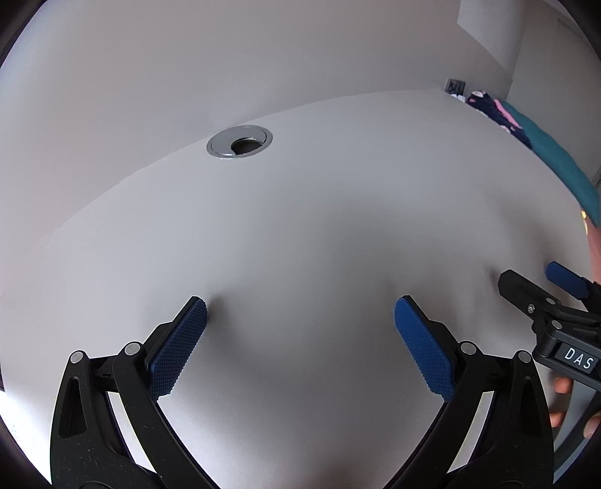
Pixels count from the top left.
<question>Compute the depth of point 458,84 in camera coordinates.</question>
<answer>Somewhere near 480 millimetres.</answer>
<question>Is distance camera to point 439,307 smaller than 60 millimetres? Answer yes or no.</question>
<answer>no</answer>
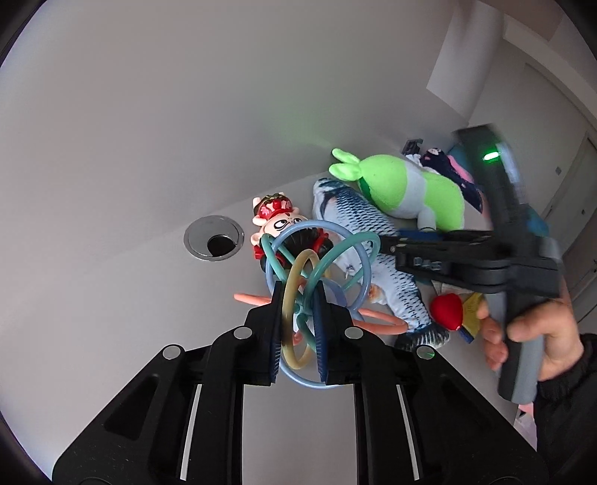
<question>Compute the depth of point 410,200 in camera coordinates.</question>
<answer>Somewhere near 296 millimetres.</answer>
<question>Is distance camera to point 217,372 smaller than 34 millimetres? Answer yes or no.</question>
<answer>no</answer>
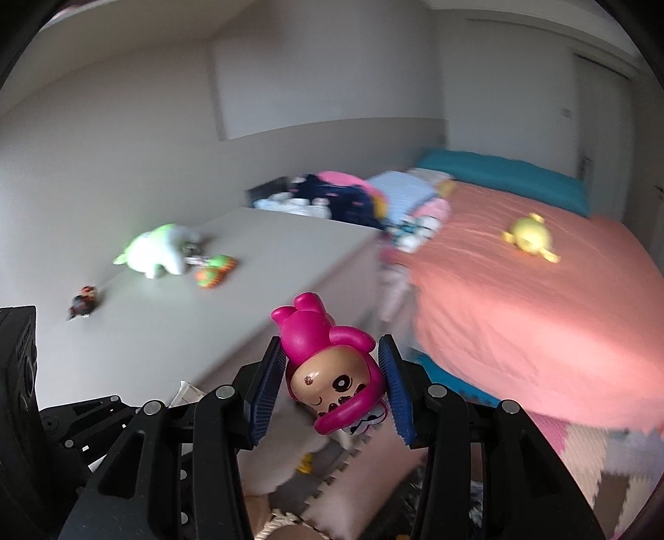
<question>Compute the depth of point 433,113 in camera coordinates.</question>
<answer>Somewhere near 1896 millimetres.</answer>
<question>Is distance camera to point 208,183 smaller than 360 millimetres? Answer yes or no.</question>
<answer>no</answer>
